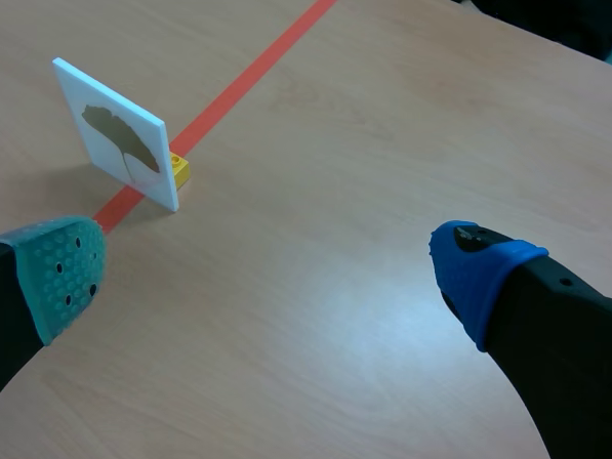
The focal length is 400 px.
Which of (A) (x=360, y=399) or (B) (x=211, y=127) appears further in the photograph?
(B) (x=211, y=127)

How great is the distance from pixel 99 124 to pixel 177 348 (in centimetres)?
17.0

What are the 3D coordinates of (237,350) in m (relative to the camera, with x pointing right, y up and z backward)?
(-0.049, -0.086, -0.286)

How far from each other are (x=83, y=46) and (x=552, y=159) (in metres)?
0.514

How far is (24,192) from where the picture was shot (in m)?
0.325

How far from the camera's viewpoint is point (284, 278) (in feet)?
1.045

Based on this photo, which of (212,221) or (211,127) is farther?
(211,127)

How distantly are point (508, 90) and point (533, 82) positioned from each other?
0.042 metres

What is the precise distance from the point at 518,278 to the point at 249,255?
0.853 feet

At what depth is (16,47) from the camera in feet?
1.330

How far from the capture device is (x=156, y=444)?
250 millimetres

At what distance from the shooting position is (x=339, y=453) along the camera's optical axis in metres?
0.262

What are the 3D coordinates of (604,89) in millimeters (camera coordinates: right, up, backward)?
(373, 175, -493)

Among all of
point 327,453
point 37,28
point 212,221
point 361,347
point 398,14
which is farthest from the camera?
point 398,14

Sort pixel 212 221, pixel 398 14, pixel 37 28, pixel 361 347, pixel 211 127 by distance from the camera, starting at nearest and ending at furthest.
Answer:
pixel 361 347 → pixel 212 221 → pixel 211 127 → pixel 37 28 → pixel 398 14

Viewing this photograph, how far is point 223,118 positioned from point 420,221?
0.702 ft

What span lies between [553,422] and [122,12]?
545 millimetres

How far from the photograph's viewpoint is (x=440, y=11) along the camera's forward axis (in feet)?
1.757

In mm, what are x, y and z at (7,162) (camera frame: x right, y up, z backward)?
(-255, 57, -337)

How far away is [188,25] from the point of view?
0.462 m

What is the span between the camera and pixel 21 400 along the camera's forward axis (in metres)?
0.252

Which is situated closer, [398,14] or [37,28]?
[37,28]

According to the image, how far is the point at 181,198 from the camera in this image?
34.3 centimetres
